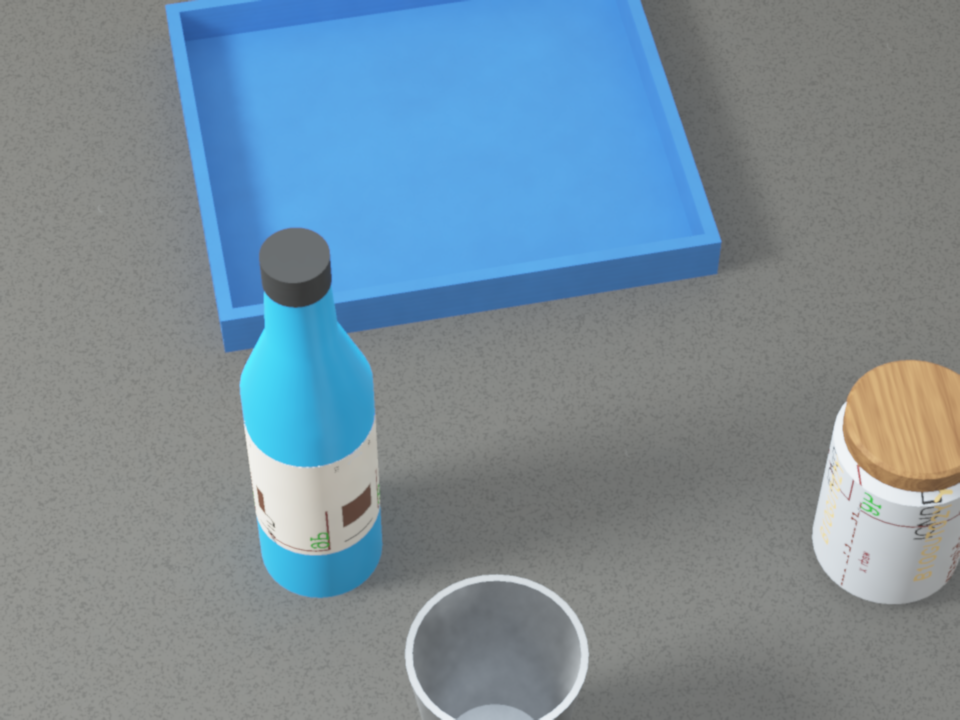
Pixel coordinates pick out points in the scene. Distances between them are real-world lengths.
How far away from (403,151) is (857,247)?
25.7 centimetres

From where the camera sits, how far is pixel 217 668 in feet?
3.82

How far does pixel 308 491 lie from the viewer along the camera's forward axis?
1.11m

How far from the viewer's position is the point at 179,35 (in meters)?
1.37

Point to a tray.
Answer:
[437,152]

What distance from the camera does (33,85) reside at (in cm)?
138.7

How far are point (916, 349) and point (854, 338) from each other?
33 mm

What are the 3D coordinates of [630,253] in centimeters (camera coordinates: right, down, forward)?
(7.9, -5.6, 128.0)

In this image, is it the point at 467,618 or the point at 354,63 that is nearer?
the point at 467,618

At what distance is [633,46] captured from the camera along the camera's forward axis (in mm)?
1394

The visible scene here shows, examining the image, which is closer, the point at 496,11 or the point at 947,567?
the point at 947,567

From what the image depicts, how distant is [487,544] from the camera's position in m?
1.21

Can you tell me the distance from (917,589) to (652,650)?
131 mm

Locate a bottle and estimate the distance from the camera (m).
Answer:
(310, 428), 1.073 m

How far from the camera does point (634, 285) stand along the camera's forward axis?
1.30 meters

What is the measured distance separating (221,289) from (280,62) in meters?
0.19

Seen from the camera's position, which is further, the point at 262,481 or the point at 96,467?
the point at 96,467

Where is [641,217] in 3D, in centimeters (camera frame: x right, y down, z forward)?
(8.8, -7.8, 132.6)

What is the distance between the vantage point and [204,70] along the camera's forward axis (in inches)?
54.71
